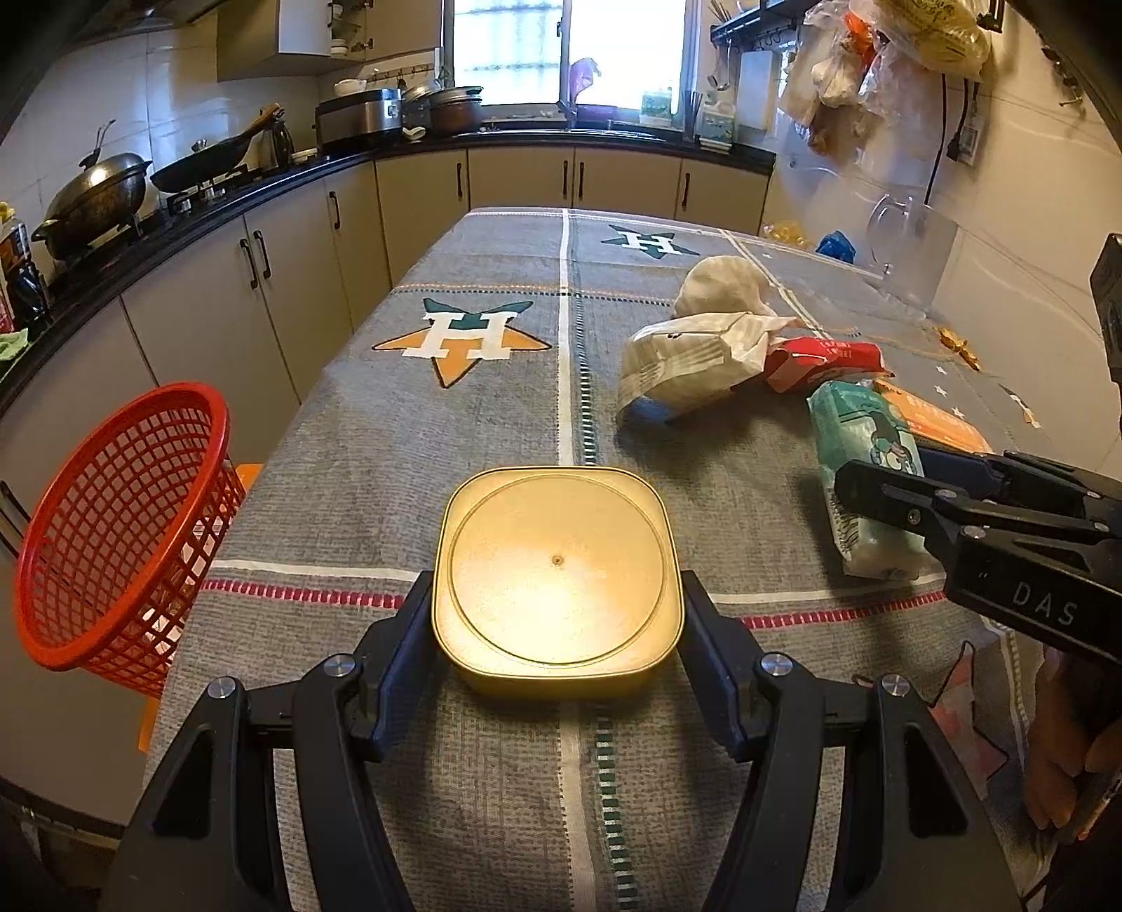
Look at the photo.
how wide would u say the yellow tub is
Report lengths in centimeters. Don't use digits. six centimetres
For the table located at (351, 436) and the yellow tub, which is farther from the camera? the table
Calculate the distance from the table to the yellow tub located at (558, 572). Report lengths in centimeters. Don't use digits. thirteen centimetres
